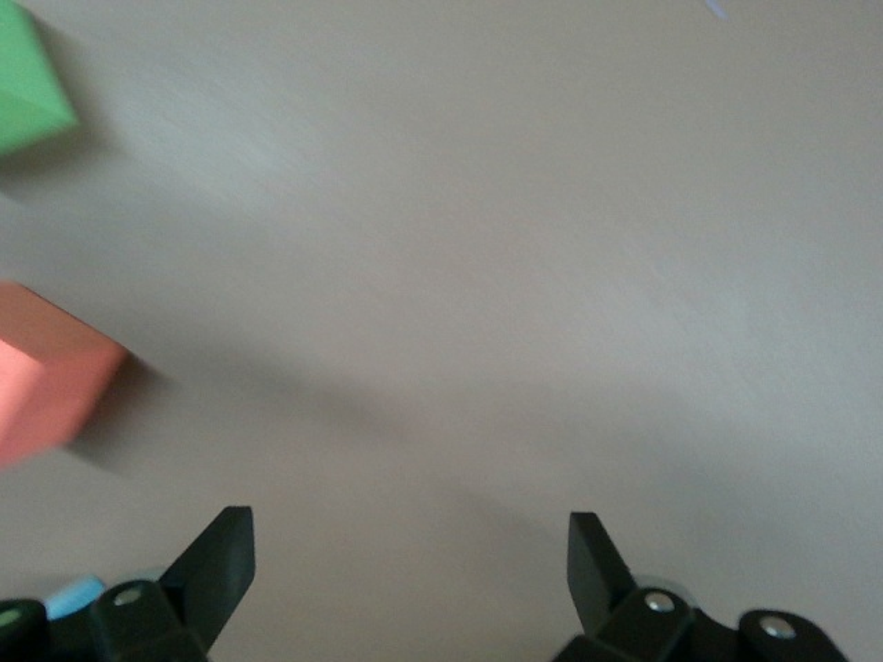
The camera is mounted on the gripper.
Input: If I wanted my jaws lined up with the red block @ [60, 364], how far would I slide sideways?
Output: Left by 159 mm
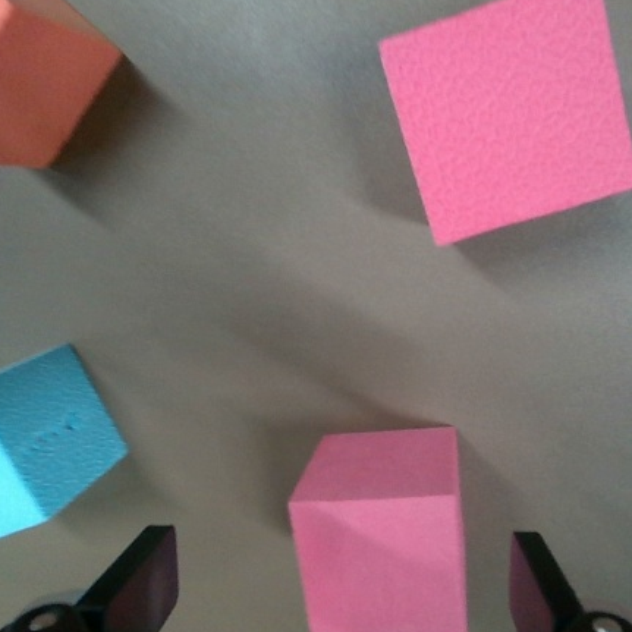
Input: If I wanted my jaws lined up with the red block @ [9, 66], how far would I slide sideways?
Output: Left by 109 mm
